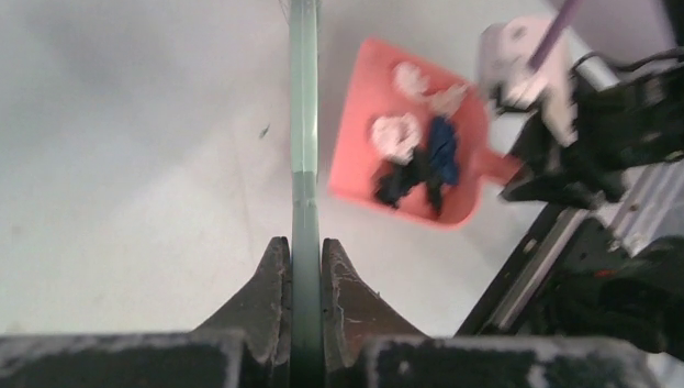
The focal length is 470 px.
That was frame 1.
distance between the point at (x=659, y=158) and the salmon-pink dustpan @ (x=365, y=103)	0.222 m.
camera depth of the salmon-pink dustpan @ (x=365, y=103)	0.421 m.
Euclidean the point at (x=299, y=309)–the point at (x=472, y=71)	0.460 m.
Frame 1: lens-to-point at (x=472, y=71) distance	0.500 m.
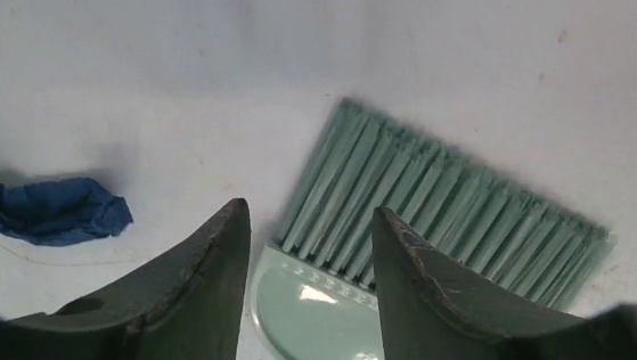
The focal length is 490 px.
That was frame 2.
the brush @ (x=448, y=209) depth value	0.188 m.
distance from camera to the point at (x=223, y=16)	0.168 m.
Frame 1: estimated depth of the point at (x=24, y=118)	0.344 m.
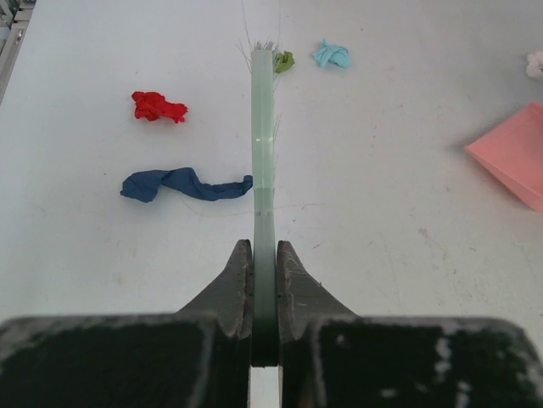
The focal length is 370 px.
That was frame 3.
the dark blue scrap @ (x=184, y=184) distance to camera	0.406 m.
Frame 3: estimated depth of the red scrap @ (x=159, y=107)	0.452 m.
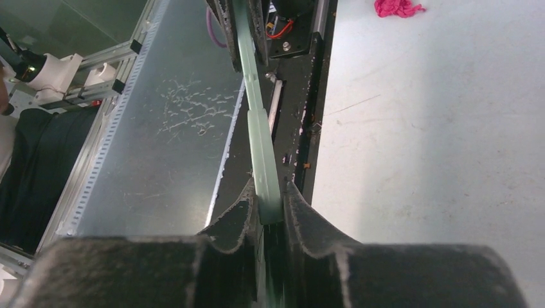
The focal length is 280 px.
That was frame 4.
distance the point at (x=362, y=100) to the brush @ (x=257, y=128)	0.260 m.
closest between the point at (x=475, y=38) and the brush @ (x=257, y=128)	The brush @ (x=257, y=128).
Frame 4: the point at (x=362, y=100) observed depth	0.359 m.
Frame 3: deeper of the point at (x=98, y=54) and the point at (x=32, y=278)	The point at (x=98, y=54).
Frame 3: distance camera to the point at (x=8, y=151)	0.430 m.
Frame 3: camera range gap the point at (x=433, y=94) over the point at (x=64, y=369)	0.477 m.
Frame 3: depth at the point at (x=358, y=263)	0.385 m.
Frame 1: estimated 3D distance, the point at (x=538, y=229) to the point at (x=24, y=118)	0.476 m.
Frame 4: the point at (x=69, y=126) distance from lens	0.773 m.
